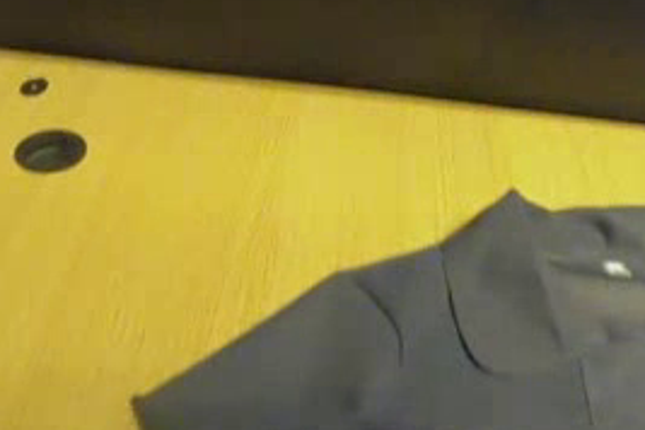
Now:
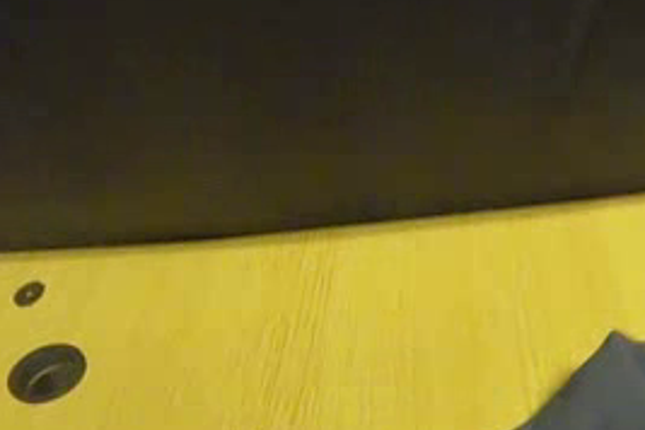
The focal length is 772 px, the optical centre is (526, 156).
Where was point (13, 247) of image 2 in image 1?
[17, 47]
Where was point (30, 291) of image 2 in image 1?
[34, 84]
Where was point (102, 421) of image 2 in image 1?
[95, 197]
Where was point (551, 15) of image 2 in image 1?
out of view
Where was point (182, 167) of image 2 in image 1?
[208, 16]
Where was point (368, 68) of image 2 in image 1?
out of view
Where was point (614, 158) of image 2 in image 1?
[528, 81]
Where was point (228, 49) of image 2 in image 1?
out of view
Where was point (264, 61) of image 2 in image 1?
out of view
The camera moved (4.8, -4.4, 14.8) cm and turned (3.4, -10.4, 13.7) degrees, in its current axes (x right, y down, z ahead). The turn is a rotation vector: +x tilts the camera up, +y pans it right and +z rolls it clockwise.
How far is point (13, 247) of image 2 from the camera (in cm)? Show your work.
In image 1: (17, 47)
Lens distortion: too large to triangulate
Depth ≈ 44.6 cm
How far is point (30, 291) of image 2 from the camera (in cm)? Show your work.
In image 1: (34, 84)
Lens distortion: too large to triangulate
Depth ≈ 42.6 cm
